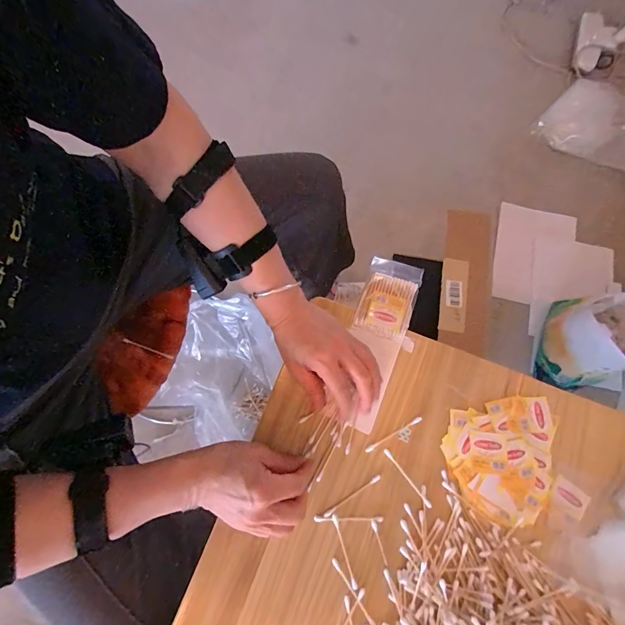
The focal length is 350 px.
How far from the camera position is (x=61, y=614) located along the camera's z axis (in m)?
0.38

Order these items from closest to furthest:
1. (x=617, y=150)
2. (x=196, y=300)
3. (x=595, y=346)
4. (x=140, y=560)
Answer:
(x=140, y=560) → (x=196, y=300) → (x=595, y=346) → (x=617, y=150)

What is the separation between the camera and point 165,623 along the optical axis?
38.2 cm

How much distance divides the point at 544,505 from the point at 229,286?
0.61 meters

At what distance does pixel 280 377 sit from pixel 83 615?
1.081 ft

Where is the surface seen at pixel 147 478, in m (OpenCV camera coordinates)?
(-0.152, 0.152, 0.324)

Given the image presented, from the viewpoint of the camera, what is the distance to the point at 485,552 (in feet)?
1.22

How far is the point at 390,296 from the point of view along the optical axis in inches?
17.56

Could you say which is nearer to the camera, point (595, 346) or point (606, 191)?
point (595, 346)

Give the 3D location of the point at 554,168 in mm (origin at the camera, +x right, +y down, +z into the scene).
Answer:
(1228, -730, 1797)

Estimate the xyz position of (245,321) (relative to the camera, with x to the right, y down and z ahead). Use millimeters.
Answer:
(-158, 22, 828)

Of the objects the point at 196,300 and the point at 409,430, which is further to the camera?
the point at 196,300

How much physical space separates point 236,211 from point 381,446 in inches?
11.85

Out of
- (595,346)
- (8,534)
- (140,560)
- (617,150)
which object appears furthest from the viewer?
(617,150)

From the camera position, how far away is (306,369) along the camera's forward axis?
395 millimetres

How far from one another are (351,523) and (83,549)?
254mm

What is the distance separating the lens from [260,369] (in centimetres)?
93.6

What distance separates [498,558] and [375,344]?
25.9cm

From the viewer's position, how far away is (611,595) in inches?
14.24

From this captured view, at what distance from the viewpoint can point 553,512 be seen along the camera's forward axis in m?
0.40

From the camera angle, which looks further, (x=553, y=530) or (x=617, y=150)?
(x=617, y=150)

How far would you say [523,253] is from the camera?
1.40 metres

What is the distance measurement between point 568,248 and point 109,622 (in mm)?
1631
